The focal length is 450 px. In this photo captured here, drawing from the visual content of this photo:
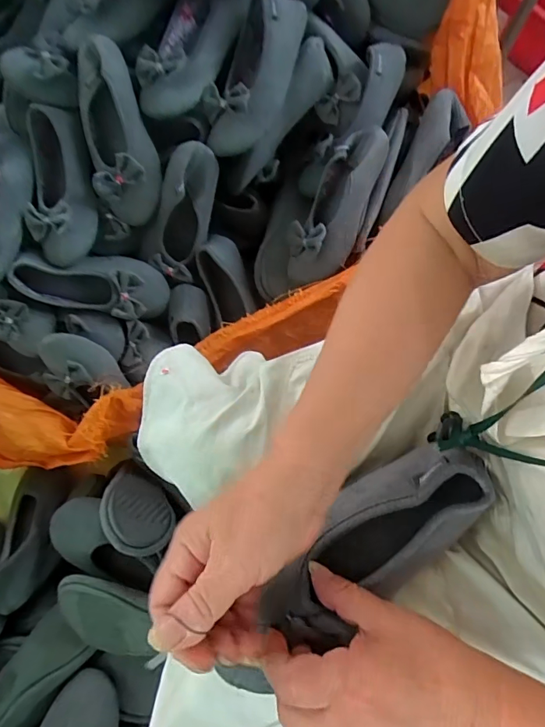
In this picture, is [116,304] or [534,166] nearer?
[534,166]

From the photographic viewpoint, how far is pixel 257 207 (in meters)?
0.751

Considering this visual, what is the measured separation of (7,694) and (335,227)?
0.756 metres

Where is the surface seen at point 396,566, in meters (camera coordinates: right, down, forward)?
(0.088, 0.143, 0.315)

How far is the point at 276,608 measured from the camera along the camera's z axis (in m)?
0.303

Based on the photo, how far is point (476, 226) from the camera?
10.43 inches

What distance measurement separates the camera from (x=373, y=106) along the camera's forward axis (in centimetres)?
68.2

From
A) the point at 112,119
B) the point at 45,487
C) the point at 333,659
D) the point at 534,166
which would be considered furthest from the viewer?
the point at 45,487

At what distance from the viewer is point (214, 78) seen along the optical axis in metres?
0.669

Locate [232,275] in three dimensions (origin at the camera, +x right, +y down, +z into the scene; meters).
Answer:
(-0.064, -0.140, 0.707)

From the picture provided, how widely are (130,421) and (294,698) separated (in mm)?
492

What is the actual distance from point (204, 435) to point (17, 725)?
499 millimetres

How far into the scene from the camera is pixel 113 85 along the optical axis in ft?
2.038

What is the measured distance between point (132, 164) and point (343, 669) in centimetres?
64.9

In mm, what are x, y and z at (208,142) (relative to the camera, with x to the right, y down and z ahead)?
(-96, -333, 672)

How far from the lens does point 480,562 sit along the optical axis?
1.175ft

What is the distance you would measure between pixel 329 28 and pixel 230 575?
837 mm

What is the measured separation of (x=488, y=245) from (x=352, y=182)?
0.401 metres

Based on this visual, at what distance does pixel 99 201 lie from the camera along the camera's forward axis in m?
0.694

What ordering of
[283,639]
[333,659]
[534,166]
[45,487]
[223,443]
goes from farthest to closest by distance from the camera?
[45,487], [223,443], [283,639], [333,659], [534,166]

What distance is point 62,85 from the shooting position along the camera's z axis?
2.153ft

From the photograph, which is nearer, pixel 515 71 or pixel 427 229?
pixel 427 229
